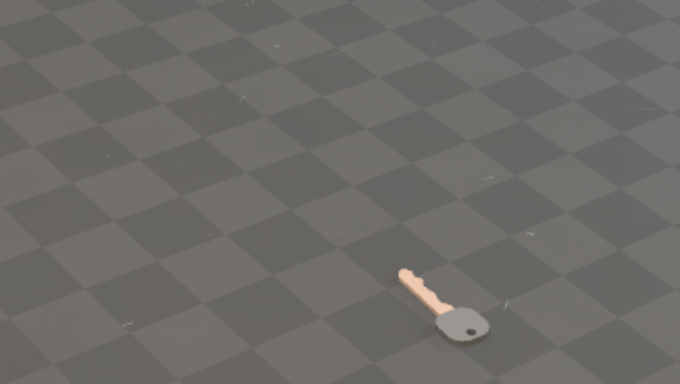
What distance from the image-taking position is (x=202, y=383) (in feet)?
2.109

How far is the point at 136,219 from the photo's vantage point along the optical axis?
2.377 feet

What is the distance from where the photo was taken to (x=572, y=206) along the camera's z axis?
2.455 ft

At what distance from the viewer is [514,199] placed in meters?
0.751

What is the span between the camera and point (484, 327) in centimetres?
67.3

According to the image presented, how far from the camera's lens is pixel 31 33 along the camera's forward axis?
843 mm

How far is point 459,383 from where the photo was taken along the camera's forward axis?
25.57 inches
